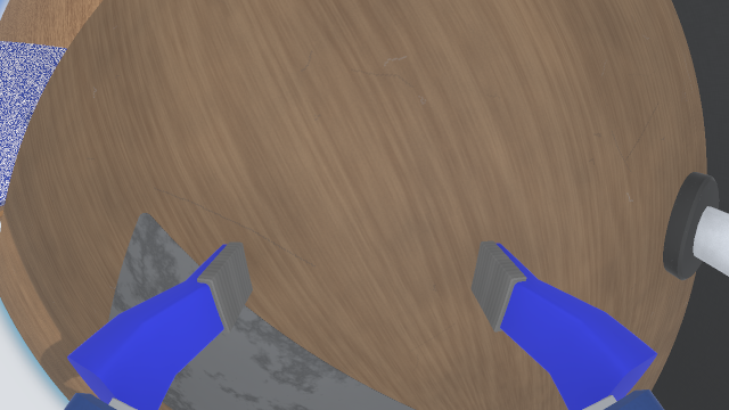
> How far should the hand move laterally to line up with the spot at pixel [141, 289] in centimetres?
14.1 cm to the left
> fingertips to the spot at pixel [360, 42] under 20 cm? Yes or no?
Yes
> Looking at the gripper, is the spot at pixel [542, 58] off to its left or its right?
Right
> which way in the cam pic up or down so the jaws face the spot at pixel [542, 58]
Up
